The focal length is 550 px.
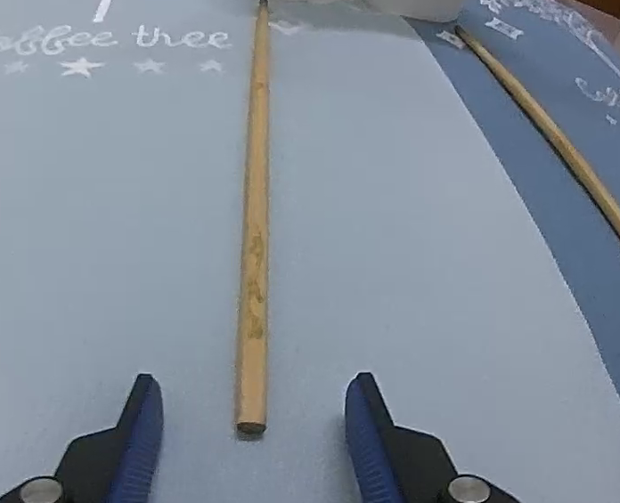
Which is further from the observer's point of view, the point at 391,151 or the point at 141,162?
the point at 391,151

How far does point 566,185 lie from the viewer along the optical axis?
22.4 centimetres

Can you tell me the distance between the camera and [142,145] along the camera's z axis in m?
0.185

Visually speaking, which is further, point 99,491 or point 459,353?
point 459,353

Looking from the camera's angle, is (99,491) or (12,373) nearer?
(99,491)

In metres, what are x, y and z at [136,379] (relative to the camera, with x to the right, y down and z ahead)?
(-0.038, 0.029, 0.115)

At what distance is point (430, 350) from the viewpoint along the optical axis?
15.2 centimetres

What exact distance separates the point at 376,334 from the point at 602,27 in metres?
2.770

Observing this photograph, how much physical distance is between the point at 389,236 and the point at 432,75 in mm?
126

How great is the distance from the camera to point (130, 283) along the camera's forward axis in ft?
0.479

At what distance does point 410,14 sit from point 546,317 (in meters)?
0.223

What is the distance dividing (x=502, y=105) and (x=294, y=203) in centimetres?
14.4

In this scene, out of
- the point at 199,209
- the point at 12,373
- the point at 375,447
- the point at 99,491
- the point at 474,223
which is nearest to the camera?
the point at 99,491

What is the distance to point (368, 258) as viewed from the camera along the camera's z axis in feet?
0.559

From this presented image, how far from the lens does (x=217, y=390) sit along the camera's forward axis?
0.429 feet

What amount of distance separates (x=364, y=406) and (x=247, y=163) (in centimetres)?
10.5

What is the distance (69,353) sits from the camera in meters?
0.127

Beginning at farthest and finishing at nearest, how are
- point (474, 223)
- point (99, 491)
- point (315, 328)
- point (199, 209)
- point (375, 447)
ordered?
point (474, 223), point (199, 209), point (315, 328), point (375, 447), point (99, 491)

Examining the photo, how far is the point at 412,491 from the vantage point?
0.081 metres

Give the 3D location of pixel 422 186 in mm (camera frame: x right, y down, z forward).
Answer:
(42, -24, 200)

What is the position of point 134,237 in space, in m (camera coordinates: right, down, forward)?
(-0.052, -0.004, 0.157)

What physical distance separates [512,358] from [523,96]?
0.163 meters

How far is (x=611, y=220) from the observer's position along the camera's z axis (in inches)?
8.39
